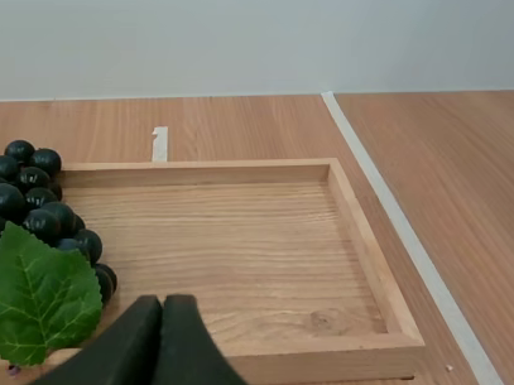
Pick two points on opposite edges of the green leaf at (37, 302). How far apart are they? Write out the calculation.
Physical size ~ 5.1 cm
Opposite edges: (8, 363), (63, 252)
Apparent size = sqrt((63 - 8)**2 + (363 - 252)**2) = 124 px
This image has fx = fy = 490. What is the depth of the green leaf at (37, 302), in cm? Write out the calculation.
Distance = focal length * physical size / apparent size = 490 * 5.1 / 124 = 20.2 cm
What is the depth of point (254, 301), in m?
0.27
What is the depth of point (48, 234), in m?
0.24
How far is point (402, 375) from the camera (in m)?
0.24
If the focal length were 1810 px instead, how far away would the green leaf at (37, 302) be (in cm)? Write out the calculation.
Distance = focal length * physical size / apparent size = 1810 * 5.1 / 124 = 74.4 cm
